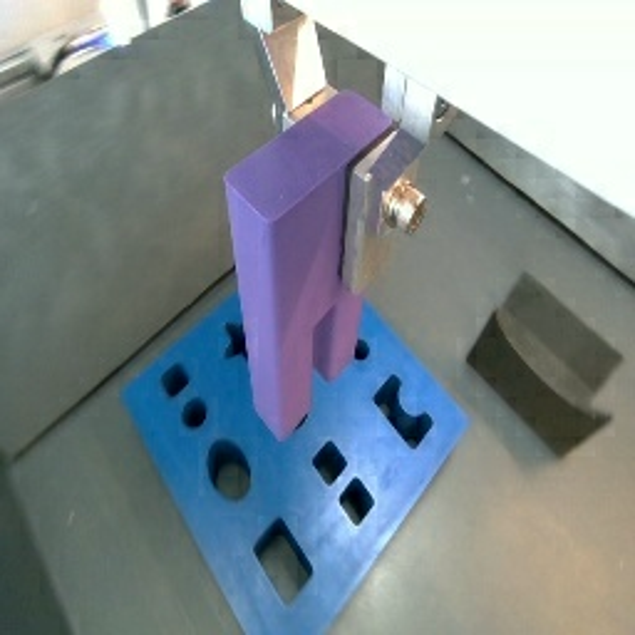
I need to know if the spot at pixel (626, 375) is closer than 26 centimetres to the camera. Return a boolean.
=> false
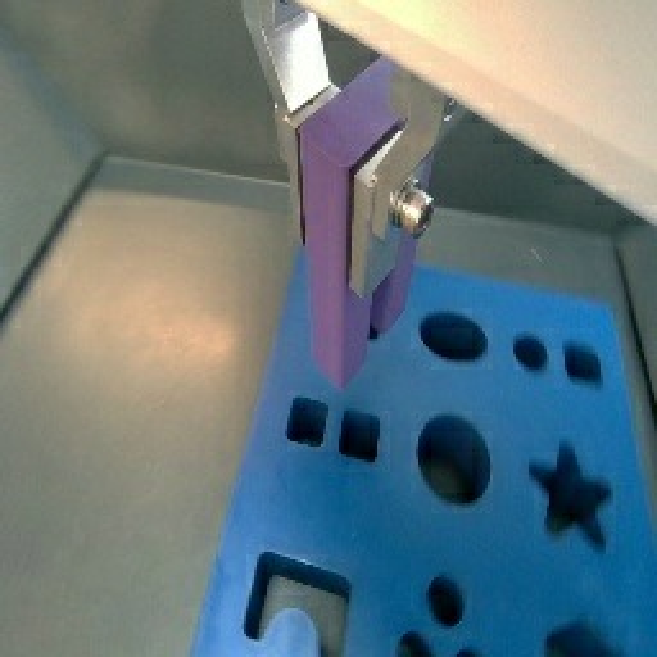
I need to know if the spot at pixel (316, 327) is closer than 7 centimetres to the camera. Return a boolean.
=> false
